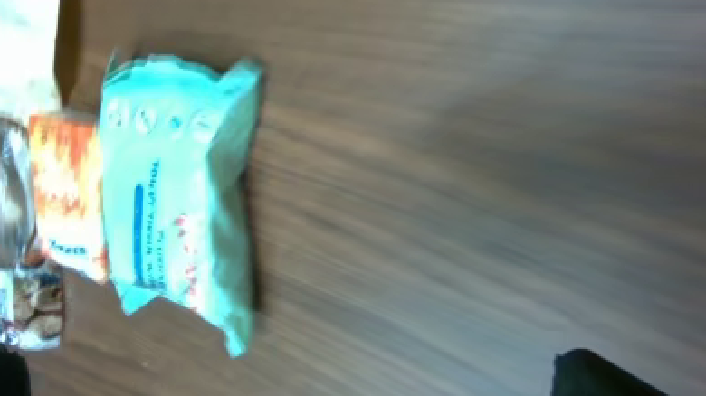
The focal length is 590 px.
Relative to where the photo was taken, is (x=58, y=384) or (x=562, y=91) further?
(x=58, y=384)

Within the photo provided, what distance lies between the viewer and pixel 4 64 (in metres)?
0.26

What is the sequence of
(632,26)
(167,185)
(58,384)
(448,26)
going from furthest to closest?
1. (58,384)
2. (167,185)
3. (448,26)
4. (632,26)

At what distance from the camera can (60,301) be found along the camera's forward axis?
333 millimetres

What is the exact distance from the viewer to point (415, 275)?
22.3cm

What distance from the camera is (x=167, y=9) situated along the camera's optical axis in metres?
0.24

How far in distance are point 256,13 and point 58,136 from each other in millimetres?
111

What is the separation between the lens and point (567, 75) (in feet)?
0.59

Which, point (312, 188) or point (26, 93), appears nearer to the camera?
point (312, 188)

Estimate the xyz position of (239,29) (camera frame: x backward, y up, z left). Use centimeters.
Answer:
(-22.7, 6.7, 4.5)

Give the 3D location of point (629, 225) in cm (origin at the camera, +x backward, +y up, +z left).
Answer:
(-18.5, -0.8, -8.2)

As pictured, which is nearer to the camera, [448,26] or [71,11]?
[448,26]

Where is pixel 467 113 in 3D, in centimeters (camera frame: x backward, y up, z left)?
(-19.6, 2.8, -3.7)

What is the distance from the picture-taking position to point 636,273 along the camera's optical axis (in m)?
0.19

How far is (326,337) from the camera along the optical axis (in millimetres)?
250

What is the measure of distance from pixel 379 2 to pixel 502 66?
47 mm

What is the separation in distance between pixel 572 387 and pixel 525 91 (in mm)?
113

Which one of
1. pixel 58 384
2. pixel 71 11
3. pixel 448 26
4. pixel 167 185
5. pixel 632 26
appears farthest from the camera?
pixel 58 384

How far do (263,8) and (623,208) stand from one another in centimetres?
14.2

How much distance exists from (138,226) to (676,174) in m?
0.19

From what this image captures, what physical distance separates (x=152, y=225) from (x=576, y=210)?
6.22 inches

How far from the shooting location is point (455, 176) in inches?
8.05

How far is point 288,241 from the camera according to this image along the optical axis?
0.803 feet
